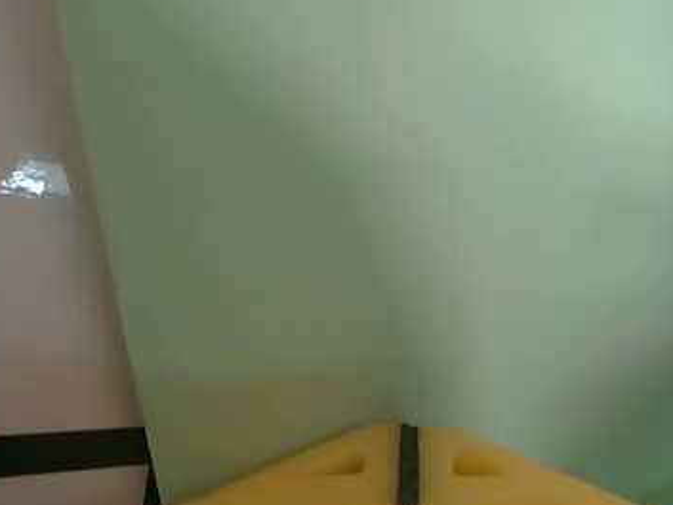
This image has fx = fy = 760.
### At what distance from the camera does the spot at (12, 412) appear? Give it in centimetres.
7.3

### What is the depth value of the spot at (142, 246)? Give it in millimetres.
75

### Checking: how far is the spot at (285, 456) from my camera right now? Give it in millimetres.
88

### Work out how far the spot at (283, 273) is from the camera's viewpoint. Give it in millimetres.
83

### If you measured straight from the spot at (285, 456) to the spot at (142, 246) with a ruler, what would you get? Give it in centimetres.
3.0

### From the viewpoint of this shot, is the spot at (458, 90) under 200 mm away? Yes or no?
Yes

